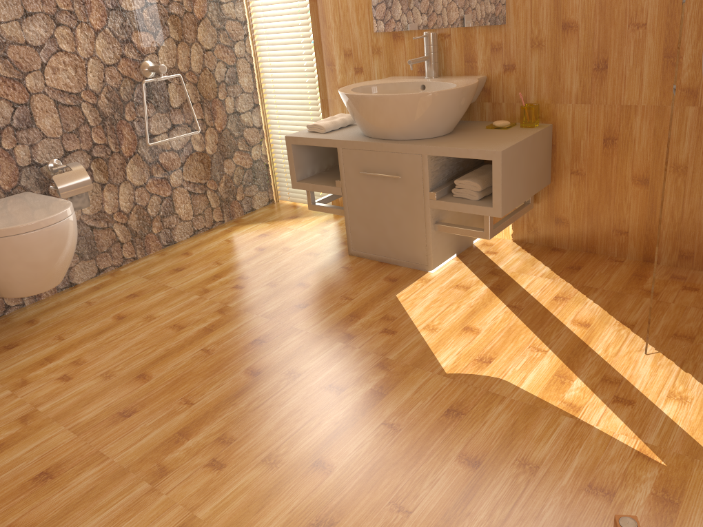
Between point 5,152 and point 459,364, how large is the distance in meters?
2.07

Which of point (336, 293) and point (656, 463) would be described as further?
point (336, 293)

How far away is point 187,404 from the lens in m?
1.97

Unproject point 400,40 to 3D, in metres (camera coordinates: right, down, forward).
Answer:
(0.24, -1.08, 2.95)

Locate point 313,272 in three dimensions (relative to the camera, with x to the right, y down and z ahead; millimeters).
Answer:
(-178, 42, 2846)

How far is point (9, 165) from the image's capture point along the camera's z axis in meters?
2.62

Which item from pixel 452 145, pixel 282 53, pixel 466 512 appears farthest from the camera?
pixel 282 53

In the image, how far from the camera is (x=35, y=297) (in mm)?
2802

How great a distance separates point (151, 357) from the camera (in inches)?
89.2

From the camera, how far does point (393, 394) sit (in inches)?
75.4

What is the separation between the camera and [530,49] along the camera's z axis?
8.47 ft

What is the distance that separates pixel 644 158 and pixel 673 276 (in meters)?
0.80

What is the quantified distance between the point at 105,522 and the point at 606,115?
2.28 m

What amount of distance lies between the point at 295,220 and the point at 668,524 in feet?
8.45

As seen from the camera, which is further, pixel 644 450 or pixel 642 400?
pixel 642 400

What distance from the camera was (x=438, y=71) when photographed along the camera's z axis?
2.88 metres

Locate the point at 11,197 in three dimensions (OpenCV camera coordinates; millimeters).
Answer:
(-1452, -282, 2610)

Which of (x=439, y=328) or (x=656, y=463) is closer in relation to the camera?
(x=656, y=463)

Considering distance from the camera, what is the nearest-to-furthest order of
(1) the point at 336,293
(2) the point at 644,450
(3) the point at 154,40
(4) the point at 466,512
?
(4) the point at 466,512 → (2) the point at 644,450 → (1) the point at 336,293 → (3) the point at 154,40

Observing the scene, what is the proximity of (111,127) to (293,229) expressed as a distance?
1067mm

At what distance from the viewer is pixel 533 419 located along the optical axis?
5.71ft

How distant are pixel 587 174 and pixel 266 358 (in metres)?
1.57

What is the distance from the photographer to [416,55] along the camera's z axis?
2924mm
